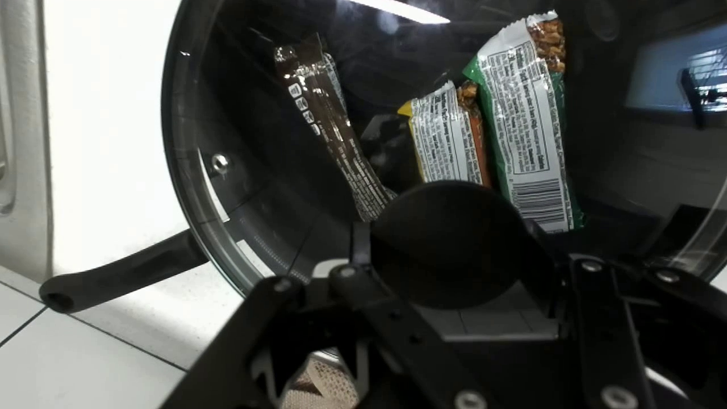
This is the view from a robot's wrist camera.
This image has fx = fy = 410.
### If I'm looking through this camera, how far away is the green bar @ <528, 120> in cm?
22.2

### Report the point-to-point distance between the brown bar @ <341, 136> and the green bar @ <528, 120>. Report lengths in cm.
10.6

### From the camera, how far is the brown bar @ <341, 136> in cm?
24.9

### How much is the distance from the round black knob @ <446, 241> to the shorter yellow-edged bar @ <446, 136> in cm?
9.8

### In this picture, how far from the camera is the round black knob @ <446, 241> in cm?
15.4

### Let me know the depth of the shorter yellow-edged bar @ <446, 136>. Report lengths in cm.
23.7

